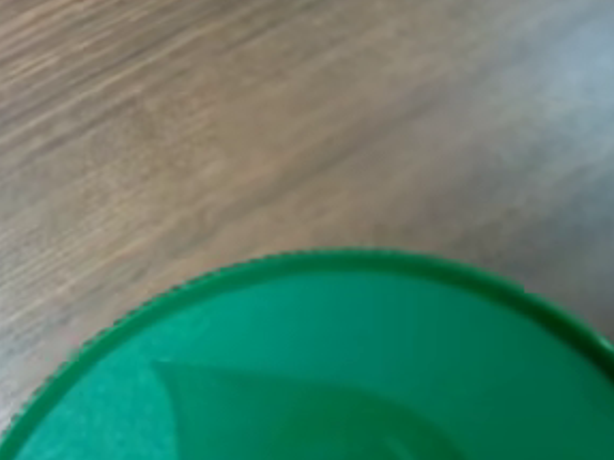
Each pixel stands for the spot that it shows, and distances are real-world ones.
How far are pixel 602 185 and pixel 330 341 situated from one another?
0.706 feet

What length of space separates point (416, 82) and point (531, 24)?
50 mm

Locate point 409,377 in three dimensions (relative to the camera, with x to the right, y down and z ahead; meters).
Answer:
(0.009, 0.013, 0.061)

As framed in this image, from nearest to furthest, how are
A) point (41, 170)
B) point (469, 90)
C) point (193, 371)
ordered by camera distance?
1. point (193, 371)
2. point (41, 170)
3. point (469, 90)

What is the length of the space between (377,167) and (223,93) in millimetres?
57

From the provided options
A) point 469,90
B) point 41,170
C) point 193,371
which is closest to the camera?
point 193,371

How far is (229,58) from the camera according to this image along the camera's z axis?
226 millimetres

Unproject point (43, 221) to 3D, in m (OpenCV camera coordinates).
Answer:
(-0.080, -0.003, 0.218)

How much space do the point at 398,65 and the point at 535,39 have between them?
0.053m

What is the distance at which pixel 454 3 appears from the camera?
9.37 inches

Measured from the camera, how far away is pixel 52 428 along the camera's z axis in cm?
6.3

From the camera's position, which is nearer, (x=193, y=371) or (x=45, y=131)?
(x=193, y=371)

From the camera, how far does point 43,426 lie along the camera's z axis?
0.209 ft

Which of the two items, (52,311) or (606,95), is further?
(606,95)

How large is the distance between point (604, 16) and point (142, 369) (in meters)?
0.241

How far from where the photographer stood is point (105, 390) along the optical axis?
0.207 feet

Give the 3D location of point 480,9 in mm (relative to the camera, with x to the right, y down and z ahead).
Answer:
(62, -78, 239)

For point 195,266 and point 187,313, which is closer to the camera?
point 187,313

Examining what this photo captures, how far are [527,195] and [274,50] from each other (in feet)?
0.334

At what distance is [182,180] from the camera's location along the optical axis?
22.4 centimetres

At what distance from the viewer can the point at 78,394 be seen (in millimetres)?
64

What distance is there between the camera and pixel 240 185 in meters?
0.227

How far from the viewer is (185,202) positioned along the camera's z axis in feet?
0.736
